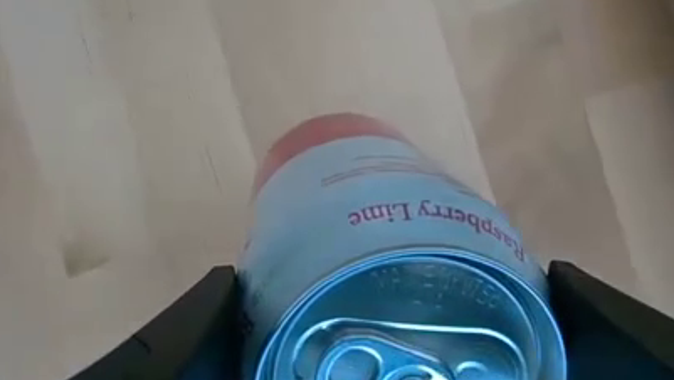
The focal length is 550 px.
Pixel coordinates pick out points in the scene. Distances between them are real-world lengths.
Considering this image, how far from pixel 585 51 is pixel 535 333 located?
182 millimetres

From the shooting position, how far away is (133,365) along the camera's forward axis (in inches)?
2.63

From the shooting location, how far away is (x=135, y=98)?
24.0 centimetres

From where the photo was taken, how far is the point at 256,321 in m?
0.090

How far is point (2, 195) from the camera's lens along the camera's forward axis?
9.42 inches

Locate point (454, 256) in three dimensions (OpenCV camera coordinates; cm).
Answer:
(1.8, 1.0, 8.6)

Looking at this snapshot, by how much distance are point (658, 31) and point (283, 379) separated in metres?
0.229

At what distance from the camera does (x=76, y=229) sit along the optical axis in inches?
9.36

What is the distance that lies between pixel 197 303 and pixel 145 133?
168mm

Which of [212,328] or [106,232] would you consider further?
[106,232]

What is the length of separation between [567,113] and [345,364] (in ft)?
0.609

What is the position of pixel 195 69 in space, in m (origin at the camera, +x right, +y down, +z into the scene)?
(-0.062, -0.052, 0.240)

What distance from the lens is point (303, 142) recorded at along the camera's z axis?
0.450ft

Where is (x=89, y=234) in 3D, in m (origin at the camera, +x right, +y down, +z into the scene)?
(-0.108, 0.020, 0.237)

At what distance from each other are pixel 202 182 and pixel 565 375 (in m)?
0.180

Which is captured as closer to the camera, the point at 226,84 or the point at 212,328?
the point at 212,328

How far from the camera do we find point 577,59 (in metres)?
0.235

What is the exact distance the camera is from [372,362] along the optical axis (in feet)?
0.291

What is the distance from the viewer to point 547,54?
23.6cm

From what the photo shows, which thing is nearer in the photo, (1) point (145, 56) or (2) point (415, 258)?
(2) point (415, 258)

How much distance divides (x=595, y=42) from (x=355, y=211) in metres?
0.190
